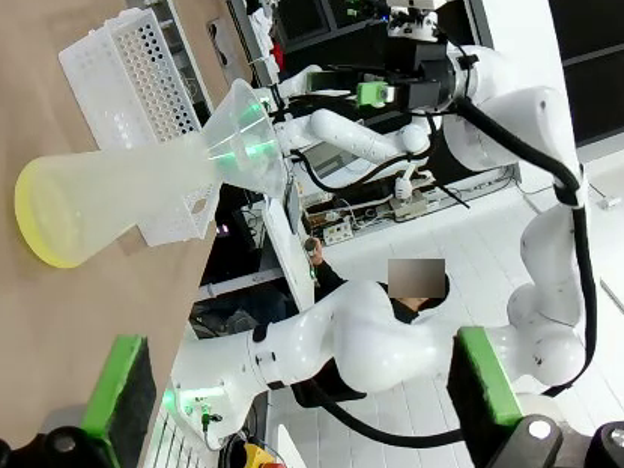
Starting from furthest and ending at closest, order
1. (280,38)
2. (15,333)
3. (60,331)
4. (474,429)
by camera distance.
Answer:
(280,38)
(60,331)
(15,333)
(474,429)

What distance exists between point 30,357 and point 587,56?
5192 mm

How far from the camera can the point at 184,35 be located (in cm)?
162.8

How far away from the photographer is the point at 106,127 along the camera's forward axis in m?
0.595

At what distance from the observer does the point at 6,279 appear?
380 millimetres

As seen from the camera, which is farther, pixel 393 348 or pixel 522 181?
pixel 522 181

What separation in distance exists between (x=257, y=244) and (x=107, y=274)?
225.8 cm

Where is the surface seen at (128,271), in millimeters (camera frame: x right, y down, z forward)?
(-209, 45, 597)

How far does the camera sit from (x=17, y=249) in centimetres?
40.5

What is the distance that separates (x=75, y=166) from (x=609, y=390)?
10.149 ft

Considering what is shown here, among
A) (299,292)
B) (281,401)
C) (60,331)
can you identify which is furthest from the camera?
(281,401)

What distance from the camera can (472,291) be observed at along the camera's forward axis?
154.40 inches

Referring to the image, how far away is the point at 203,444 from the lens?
0.898 m

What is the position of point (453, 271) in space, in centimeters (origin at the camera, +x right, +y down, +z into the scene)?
(112.3, 30.8, 422.4)

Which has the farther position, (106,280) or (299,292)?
(299,292)

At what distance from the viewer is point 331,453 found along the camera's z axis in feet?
10.081

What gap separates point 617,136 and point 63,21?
541.5 centimetres

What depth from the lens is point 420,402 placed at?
10.551 ft

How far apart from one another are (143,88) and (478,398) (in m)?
0.757

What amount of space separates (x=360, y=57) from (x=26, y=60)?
4462 mm

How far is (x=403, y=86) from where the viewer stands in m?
0.574

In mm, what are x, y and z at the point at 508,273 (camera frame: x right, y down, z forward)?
(1497, 312, 3950)

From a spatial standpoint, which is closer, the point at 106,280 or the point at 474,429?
the point at 474,429
